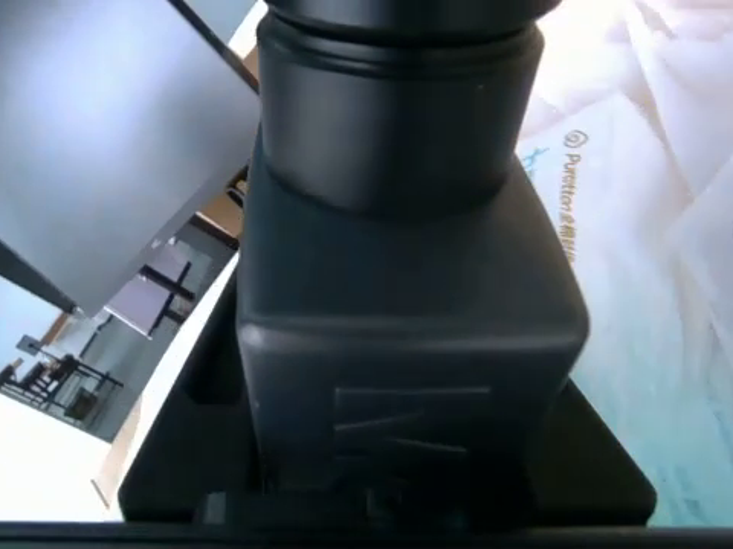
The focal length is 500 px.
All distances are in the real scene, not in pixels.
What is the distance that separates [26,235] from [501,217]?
30.99 inches

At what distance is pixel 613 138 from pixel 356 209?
17.4 cm

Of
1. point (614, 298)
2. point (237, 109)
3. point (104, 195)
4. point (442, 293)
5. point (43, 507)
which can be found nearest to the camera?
point (442, 293)

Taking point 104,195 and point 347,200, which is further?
point 104,195

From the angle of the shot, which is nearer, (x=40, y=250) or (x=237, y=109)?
(x=237, y=109)

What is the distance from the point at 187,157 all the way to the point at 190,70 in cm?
9.8

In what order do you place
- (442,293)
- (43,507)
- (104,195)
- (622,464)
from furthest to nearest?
(43,507) > (104,195) > (622,464) > (442,293)

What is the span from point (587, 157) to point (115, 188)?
0.56m

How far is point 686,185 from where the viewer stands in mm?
180

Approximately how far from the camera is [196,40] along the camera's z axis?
0.43 metres

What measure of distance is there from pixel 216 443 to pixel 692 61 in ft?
0.74

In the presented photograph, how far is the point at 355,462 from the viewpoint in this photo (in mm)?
67

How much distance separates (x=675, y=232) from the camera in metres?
0.17

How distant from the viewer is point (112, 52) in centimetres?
47.1

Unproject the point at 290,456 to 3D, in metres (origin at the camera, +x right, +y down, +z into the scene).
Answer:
(-0.010, 0.025, 0.066)

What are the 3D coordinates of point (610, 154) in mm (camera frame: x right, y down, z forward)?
(91, -45, 197)

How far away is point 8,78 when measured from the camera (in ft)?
1.68

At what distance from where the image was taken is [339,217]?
0.06 metres

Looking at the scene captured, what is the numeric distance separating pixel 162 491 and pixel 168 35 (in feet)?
1.56

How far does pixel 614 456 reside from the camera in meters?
0.08

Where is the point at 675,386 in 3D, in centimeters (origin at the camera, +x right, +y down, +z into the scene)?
(7.7, 2.8, 13.1)

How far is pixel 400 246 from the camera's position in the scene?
5.9 centimetres

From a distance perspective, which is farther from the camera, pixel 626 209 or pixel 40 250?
pixel 40 250
